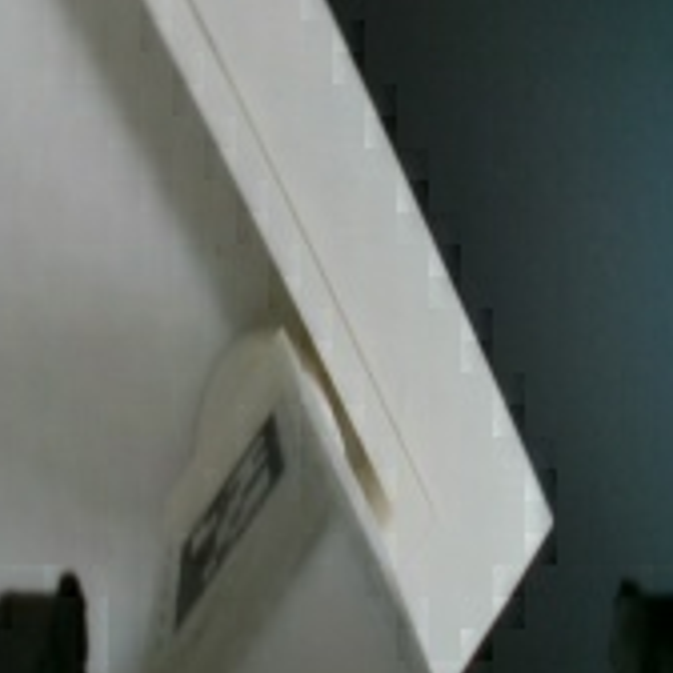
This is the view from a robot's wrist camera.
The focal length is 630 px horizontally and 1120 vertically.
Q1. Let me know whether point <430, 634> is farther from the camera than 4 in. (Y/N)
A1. Y.

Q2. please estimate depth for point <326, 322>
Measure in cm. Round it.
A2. 13

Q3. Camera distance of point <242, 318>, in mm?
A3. 153

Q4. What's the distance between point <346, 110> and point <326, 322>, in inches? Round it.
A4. 1

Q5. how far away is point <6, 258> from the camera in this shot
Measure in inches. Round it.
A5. 6

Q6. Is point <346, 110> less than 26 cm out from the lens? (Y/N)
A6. Y.

